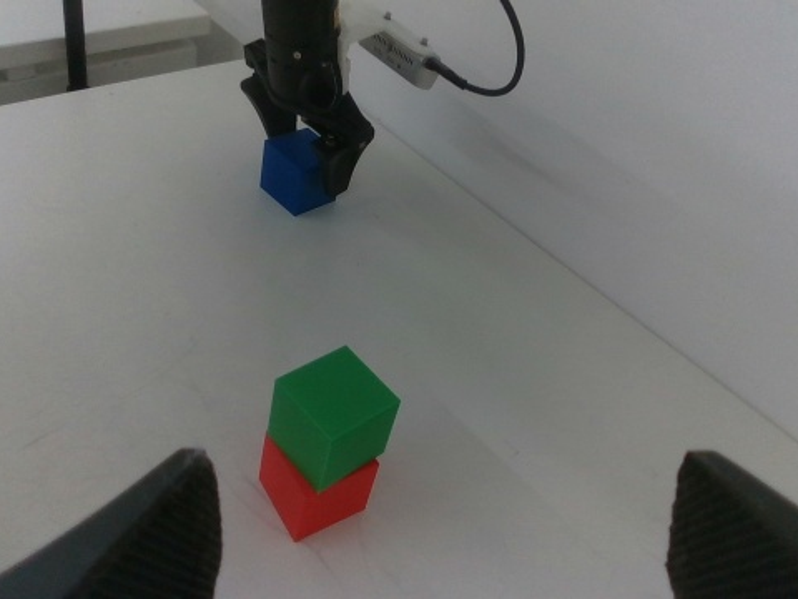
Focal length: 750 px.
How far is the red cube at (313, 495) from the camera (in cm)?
47.0
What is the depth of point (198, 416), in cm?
50.3
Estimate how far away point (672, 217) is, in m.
0.632
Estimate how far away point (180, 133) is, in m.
0.714
